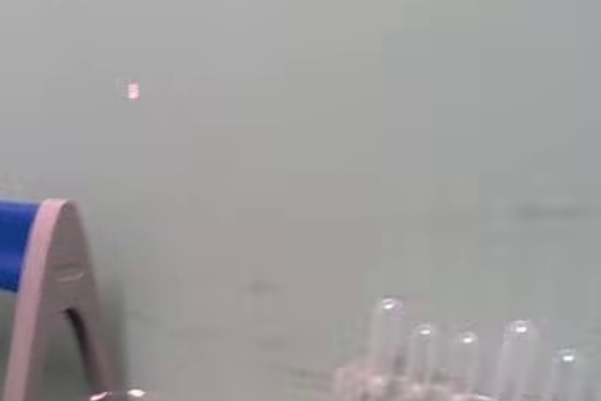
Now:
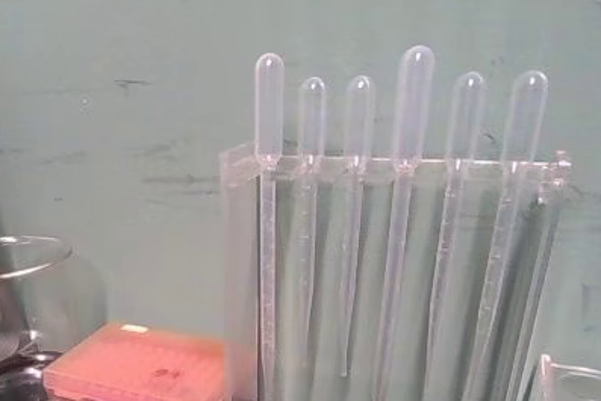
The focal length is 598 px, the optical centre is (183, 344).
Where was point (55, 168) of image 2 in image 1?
[185, 340]
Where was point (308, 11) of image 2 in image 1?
[429, 265]
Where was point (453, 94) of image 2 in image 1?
[554, 358]
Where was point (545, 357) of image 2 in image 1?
out of view
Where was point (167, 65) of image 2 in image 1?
[299, 281]
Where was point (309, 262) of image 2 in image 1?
out of view
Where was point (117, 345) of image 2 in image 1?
out of view
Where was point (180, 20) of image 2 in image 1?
[316, 250]
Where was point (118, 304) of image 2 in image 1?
out of view
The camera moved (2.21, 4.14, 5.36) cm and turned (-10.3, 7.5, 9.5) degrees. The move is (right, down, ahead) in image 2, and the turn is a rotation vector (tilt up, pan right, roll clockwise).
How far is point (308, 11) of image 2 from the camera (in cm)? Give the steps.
In image 1: (429, 265)
Lens distortion: small
With the camera's turn undone = (429, 265) rotated by (10.3, -7.5, -9.5) degrees = (326, 124)
Parallax in y = 124 - 11 = 113 px
Pixels from centre = 124 - 344 = -220 px
Depth = (focal length * move down - pixels from centre * move ahead) / parallax = (598 * 4.14 - (-220) * 5.36) / 113 = (2475.72 - (-1179.2)) / 113 = 3654.92 / 113 = 32.3 cm
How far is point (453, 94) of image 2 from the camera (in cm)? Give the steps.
In image 1: (554, 358)
Lens distortion: small
With the camera's turn undone = (554, 358) rotated by (10.3, -7.5, -9.5) degrees = (448, 200)
Parallax in y = 200 - 94 = 106 px
Pixels from centre = 200 - 344 = -144 px
Depth = (focal length * move down - pixels from centre * move ahead) / parallax = (598 * 4.14 - (-144) * 5.36) / 106 = (2475.72 - (-771.84)) / 106 = 3247.56 / 106 = 30.6 cm
